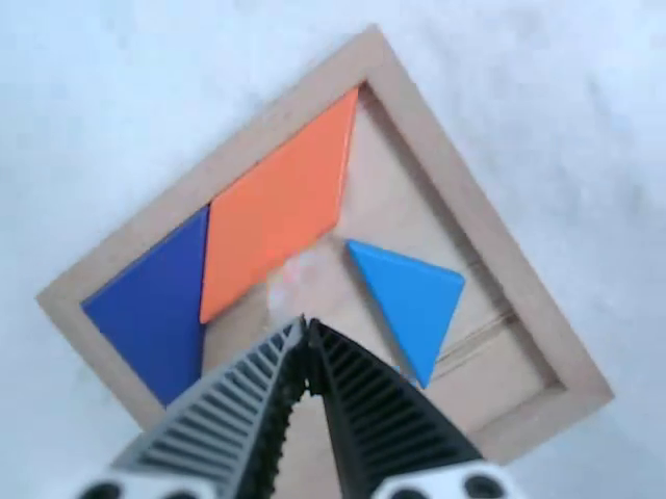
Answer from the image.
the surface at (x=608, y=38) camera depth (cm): 11.4
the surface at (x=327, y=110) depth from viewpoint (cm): 11.8
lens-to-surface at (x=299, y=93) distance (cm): 11.8
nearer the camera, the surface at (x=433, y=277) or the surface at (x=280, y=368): surface at (x=280, y=368)
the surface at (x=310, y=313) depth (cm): 13.3
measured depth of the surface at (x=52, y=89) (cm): 12.1
